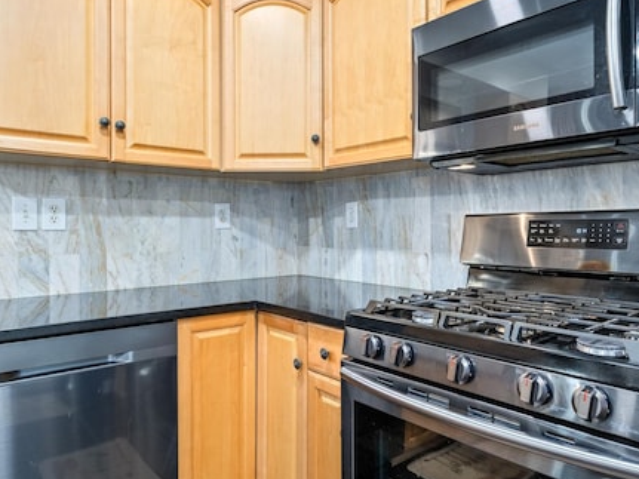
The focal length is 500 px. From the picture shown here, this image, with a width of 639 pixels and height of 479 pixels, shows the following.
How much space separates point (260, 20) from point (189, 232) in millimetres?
947

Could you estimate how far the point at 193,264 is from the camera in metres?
2.27

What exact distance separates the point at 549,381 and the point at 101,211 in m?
1.77

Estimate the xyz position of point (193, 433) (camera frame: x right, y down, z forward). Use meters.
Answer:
(-0.42, 0.65, 1.70)

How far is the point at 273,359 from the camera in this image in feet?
5.75

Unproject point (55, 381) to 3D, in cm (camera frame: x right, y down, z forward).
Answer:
(-73, 39, 143)

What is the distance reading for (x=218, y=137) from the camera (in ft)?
6.52

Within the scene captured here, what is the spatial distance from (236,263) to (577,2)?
176cm

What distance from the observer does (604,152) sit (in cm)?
127

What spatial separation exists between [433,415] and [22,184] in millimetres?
1661

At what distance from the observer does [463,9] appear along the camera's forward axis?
1.35m

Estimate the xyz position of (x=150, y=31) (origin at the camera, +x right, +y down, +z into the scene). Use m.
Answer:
(-0.60, -0.74, 1.81)

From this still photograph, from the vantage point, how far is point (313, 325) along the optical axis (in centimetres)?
157

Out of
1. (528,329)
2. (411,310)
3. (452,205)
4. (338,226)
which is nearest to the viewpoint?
(528,329)

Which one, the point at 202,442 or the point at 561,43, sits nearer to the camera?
the point at 561,43

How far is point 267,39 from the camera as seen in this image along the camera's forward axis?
1.96 meters

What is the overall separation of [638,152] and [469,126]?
44cm

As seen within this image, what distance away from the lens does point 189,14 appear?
1902 mm

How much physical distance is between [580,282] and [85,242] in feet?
5.85

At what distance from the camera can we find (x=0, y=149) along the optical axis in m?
1.57

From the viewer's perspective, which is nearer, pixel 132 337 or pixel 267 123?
pixel 132 337

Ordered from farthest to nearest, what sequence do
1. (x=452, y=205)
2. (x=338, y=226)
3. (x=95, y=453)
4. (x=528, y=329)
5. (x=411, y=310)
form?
(x=338, y=226) > (x=452, y=205) > (x=95, y=453) > (x=411, y=310) > (x=528, y=329)

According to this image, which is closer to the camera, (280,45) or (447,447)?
(447,447)
